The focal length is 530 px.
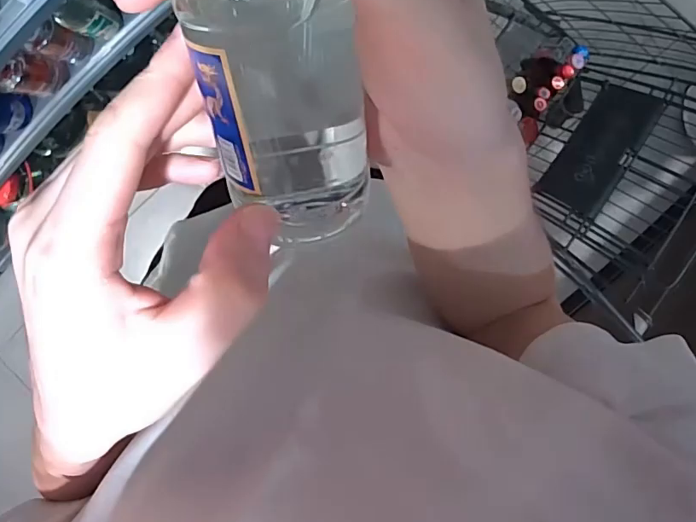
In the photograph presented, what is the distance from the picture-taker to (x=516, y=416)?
225mm

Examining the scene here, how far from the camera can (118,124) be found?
0.465ft

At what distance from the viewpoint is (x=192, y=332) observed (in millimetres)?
159

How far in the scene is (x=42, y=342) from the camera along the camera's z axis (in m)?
0.16

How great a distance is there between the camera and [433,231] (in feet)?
0.87

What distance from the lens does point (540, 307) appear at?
0.36 m

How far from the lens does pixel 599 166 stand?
0.81 metres

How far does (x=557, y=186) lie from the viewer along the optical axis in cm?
87.4

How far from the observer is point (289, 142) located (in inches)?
6.55
